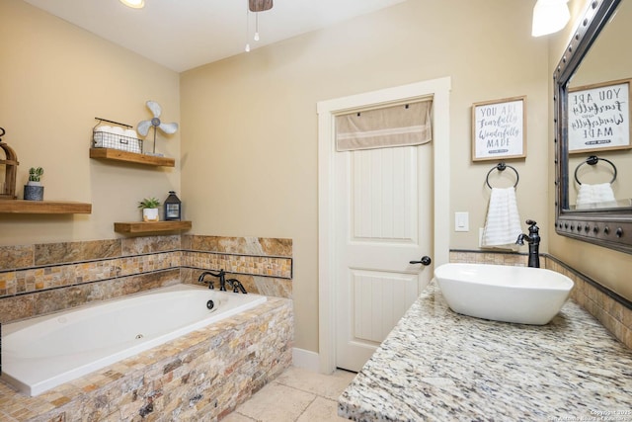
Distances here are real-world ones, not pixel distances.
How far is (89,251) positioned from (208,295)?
0.99 meters

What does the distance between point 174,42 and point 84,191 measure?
146cm

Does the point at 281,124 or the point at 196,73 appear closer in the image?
the point at 281,124

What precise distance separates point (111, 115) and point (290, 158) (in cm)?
159

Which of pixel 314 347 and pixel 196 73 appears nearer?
pixel 314 347

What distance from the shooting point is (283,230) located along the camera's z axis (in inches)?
100

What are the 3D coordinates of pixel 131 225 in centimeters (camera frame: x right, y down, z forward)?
(-154, 12, 249)

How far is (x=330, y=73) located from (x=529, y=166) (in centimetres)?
154

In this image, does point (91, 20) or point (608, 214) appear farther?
point (91, 20)

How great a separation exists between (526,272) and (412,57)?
1.56 meters

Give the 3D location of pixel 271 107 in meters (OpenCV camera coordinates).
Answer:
(-0.39, -0.91, 2.60)

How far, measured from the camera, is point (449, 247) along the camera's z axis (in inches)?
76.1

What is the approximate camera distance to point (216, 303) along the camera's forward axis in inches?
98.1

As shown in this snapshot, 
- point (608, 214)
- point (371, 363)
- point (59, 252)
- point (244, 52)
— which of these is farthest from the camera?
point (244, 52)

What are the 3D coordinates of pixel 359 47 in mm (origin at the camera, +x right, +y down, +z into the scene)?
(332, -1231, 2244)

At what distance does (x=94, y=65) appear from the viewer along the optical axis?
2424mm

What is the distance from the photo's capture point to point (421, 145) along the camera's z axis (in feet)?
6.95

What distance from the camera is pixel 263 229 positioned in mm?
2648

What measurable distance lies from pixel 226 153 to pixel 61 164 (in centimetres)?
123

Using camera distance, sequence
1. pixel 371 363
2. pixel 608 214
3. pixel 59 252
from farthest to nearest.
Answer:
pixel 59 252 → pixel 608 214 → pixel 371 363

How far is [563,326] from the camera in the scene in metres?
0.97

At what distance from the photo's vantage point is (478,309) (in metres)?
1.03

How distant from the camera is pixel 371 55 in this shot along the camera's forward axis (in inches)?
86.8
